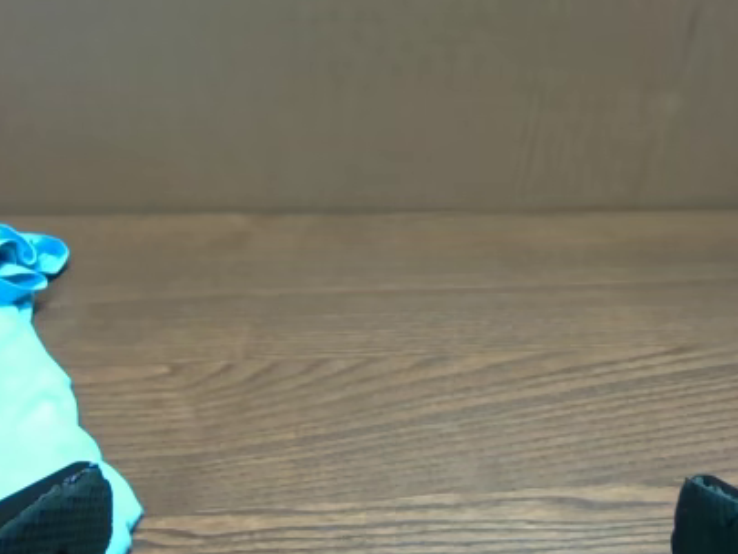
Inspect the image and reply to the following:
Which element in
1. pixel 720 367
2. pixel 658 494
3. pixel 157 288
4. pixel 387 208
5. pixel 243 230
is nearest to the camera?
pixel 658 494

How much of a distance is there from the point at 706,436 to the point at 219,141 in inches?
18.56

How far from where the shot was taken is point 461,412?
14.08 inches

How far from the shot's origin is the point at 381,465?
319 millimetres

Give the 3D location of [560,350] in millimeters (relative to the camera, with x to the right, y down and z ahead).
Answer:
(136, 53, 414)

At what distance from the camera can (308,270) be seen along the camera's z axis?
510 mm

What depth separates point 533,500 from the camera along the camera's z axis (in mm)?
300

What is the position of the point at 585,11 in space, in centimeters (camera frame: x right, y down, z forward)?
(19.6, -23.9, 52.7)

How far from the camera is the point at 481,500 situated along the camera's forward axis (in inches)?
11.79

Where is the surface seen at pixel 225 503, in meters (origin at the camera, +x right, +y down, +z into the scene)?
(-0.072, 0.113, 0.297)

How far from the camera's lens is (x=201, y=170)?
58.9cm

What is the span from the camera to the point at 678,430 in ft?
1.128

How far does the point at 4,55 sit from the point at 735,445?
2.066 ft

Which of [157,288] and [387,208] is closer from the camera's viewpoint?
[157,288]

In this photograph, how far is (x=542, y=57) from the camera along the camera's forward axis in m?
0.547

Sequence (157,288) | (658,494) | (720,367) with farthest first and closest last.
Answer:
(157,288)
(720,367)
(658,494)

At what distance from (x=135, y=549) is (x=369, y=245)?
13.34 inches

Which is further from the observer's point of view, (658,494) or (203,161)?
(203,161)

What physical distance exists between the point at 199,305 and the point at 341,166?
215 millimetres

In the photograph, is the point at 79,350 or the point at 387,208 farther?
the point at 387,208

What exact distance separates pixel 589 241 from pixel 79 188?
0.503 m

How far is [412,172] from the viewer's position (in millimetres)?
603

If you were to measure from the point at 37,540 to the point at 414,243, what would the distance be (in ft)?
1.625
